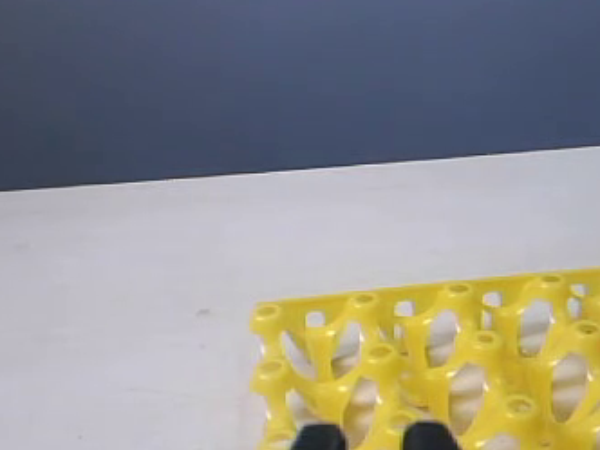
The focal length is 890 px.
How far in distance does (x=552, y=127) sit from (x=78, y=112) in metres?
0.522

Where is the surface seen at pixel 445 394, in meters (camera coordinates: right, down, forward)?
(0.069, 0.081, 0.418)

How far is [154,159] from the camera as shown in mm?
993

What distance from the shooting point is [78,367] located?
48.1cm

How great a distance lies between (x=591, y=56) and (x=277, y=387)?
706 millimetres

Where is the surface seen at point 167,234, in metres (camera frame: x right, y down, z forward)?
(-0.090, 0.006, 0.611)

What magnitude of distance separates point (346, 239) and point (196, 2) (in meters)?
0.416

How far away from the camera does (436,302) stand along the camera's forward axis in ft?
1.510

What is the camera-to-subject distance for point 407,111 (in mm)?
982

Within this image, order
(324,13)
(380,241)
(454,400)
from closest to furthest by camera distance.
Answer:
(454,400) < (380,241) < (324,13)

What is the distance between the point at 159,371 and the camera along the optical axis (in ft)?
1.556

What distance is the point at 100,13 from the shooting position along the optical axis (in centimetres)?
91.7

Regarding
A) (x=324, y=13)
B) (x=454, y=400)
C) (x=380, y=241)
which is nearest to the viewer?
(x=454, y=400)

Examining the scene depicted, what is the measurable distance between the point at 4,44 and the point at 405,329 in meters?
0.638

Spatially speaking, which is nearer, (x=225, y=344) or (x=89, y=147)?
(x=225, y=344)

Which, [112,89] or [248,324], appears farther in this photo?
[112,89]

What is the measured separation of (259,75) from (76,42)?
186 millimetres

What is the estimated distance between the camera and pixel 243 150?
3.256 feet

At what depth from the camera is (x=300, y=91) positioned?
96.7 centimetres

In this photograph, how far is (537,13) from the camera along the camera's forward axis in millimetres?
943

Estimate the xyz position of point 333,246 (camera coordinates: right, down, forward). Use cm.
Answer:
(2.2, 1.4, 58.3)

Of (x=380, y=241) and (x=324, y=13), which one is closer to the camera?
(x=380, y=241)

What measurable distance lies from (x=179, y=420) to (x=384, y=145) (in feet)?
2.015
